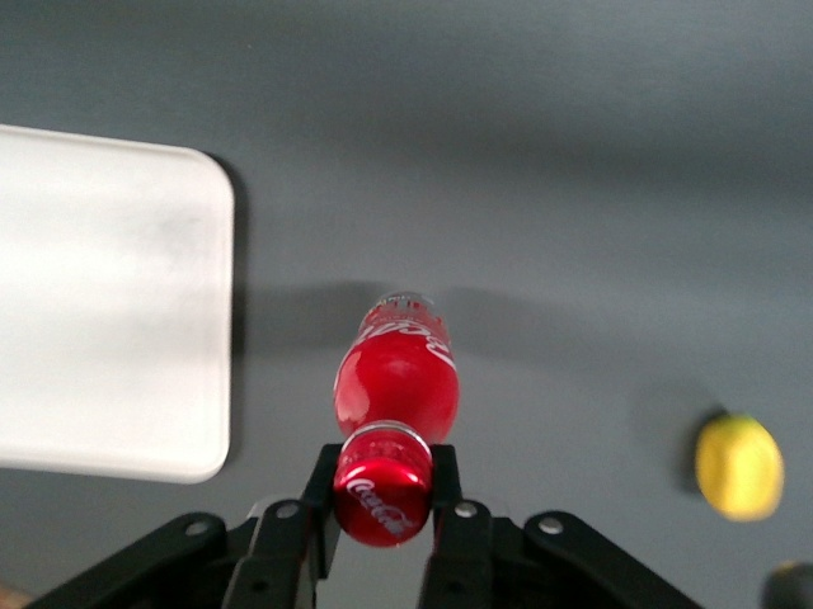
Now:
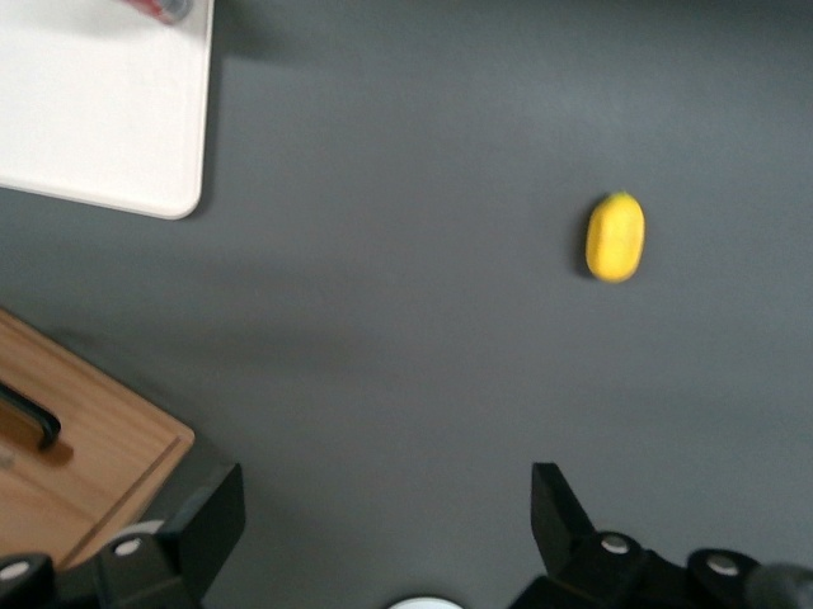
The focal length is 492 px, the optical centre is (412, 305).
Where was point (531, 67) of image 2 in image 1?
[627, 274]
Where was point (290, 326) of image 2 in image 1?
[347, 571]
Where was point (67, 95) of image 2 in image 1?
[62, 348]
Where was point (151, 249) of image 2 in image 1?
[175, 504]
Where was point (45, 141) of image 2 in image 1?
[37, 399]
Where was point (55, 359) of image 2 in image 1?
out of view
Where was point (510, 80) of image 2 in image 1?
[601, 290]
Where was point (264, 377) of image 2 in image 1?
out of view
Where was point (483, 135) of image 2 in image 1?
[571, 351]
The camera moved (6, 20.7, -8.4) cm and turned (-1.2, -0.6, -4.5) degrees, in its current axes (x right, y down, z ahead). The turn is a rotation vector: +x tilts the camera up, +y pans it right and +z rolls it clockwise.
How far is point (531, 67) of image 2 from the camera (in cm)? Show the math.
Same point in image 1: (627, 274)
Lens distortion: small
Without the rotation = (627, 274) rotated by (1.2, 0.6, 4.5) degrees = (636, 281)
Shift in y = 281 − 67 = 214 px
Pixels from centre = 281 − 305 = -24 px
Depth = (focal length × move down − pixels from centre × move ahead) / shift = (492 × 20.7 − (-24) × (-8.4)) / 214 = (10184.4 − 201.6) / 214 = 9982.8 / 214 = 46.6 cm
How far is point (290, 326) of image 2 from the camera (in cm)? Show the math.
Same point in image 1: (347, 571)
Lens distortion: small
Without the rotation = (347, 571) rotated by (1.2, 0.6, 4.5) degrees = (333, 552)
Shift in y = 552 − 326 = 226 px
Pixels from centre = 552 − 305 = 247 px
Depth = (focal length × move down − pixels from centre × move ahead) / shift = (492 × 20.7 − 247 × (-8.4)) / 226 = (10184.4 − (-2074.8)) / 226 = 12259.2 / 226 = 54.2 cm
